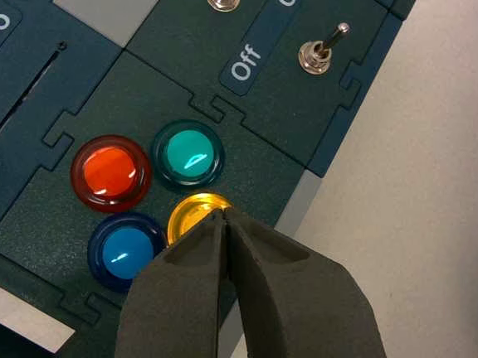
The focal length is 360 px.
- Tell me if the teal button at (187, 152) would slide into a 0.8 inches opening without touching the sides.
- no
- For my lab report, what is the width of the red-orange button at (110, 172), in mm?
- Close to 33 millimetres.
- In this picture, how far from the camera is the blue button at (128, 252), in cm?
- Approximately 14.2 centimetres.
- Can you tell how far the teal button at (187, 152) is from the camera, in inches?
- The teal button at (187, 152) sits about 5.9 inches away.
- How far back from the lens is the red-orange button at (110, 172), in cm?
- It's roughly 14.3 centimetres from the lens.
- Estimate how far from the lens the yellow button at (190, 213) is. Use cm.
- Close to 15.3 centimetres.
